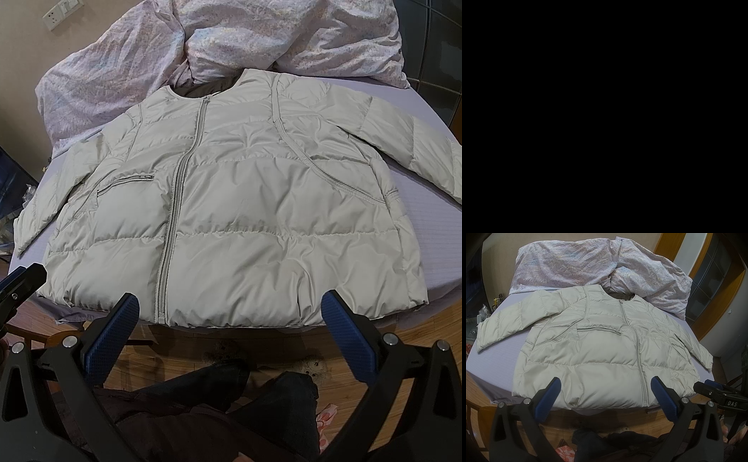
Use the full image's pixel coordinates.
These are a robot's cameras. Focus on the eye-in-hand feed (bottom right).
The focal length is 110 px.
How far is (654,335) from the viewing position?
14.16 inches

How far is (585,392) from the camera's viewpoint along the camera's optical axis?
19.3 centimetres

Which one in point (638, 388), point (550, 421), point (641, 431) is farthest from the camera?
point (641, 431)

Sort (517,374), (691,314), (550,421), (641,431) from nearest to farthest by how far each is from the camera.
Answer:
(517,374) < (550,421) < (641,431) < (691,314)

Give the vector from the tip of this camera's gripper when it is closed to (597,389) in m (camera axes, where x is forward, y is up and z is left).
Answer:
(0.070, -0.047, 0.017)

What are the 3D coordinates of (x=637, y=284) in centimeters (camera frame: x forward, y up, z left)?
(49.1, 33.5, -16.2)

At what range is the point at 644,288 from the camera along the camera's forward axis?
502 millimetres

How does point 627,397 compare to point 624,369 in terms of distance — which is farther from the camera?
point 624,369

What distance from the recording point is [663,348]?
12.75 inches

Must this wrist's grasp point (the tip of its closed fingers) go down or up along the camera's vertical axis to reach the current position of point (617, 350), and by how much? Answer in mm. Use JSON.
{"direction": "up", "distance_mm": 29}

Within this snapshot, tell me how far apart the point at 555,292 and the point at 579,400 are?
0.42 meters

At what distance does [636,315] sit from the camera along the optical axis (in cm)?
43.0

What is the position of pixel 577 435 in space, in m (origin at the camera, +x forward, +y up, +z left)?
(0.446, -0.496, 0.163)

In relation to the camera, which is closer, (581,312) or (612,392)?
(612,392)

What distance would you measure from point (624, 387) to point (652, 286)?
21.80 inches

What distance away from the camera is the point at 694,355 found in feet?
1.45

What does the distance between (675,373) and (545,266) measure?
72.6 cm

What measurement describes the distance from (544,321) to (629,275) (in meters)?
0.46

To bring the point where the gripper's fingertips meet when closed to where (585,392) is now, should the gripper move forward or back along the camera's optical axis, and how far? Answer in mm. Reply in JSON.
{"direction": "forward", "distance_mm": 62}

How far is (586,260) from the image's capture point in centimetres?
39.2

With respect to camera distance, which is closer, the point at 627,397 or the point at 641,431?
the point at 627,397

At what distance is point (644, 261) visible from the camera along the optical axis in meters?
0.41

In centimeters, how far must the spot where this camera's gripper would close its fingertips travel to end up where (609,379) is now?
9.5

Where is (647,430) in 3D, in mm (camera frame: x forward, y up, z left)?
(717, -750, -371)

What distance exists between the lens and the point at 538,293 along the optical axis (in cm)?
32.5

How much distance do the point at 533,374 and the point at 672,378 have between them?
376 mm

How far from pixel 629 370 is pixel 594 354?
0.296 feet
